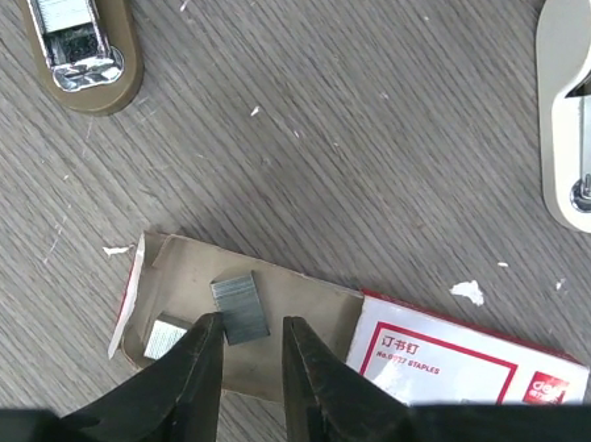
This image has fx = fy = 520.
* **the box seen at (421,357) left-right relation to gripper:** right
